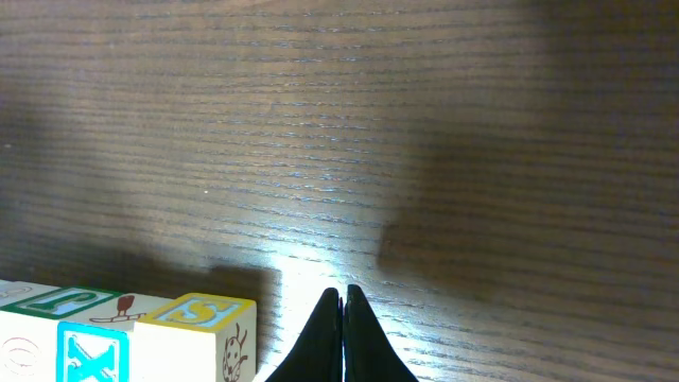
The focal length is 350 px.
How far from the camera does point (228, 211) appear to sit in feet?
0.438

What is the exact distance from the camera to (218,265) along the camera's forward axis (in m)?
0.135

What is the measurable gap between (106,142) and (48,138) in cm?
3.2

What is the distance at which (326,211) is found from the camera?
0.125m

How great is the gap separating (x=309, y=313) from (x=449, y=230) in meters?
0.059

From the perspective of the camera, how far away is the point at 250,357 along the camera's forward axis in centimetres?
12.6

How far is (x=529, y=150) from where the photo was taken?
0.359 feet

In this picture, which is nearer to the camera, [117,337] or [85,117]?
[117,337]

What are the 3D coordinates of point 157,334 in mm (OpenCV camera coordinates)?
(-55, 44, 104)

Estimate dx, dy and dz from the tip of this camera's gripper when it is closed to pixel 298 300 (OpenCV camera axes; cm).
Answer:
(-1.4, 0.7, 3.3)

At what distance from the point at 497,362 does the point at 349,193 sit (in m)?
0.075

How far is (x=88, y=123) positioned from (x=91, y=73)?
0.021 m

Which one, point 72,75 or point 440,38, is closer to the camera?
point 440,38

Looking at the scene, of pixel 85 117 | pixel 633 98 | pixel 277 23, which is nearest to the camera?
pixel 633 98

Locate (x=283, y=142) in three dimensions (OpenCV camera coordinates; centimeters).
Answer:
(-1.9, -1.7, 12.8)

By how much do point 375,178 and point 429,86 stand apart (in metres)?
0.036

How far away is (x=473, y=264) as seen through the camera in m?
0.114

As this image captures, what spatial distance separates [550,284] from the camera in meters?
0.109

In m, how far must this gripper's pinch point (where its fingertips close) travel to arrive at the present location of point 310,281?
0.033

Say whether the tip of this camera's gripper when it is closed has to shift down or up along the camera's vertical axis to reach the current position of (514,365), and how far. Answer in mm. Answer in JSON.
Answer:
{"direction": "down", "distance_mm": 23}

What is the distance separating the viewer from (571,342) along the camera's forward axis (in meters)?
0.108

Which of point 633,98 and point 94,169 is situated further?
point 94,169

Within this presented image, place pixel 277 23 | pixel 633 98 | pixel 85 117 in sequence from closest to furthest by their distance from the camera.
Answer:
pixel 633 98, pixel 277 23, pixel 85 117

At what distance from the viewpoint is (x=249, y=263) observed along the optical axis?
132 mm

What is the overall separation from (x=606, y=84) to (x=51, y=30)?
21.7cm

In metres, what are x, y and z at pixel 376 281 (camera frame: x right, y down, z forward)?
(0.014, 0.033, 0.122)

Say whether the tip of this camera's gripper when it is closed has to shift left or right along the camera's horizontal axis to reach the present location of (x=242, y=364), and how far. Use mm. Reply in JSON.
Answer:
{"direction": "left", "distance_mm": 33}
